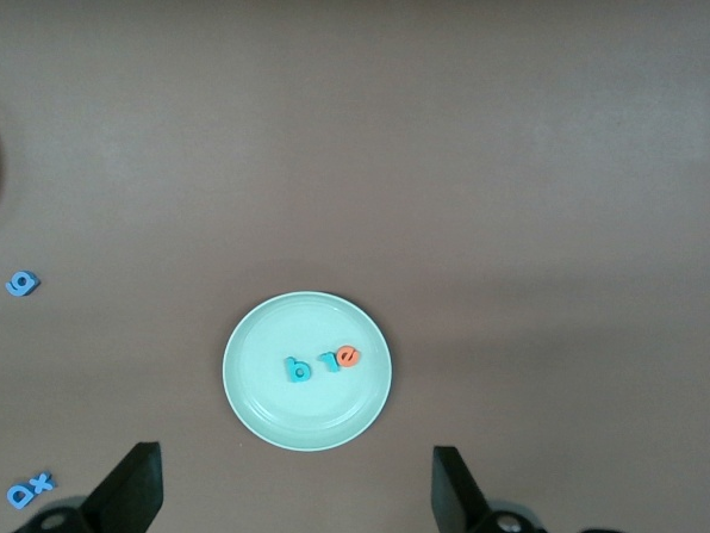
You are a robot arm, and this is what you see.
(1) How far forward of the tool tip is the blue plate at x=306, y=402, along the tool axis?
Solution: To be level with the blue plate at x=306, y=402, the gripper must still advance 39.4 cm.
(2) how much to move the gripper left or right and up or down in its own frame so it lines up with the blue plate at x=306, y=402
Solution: The sideways and vertical offset from the gripper's axis to the blue plate at x=306, y=402 is 1.6 cm left and 12.8 cm down.
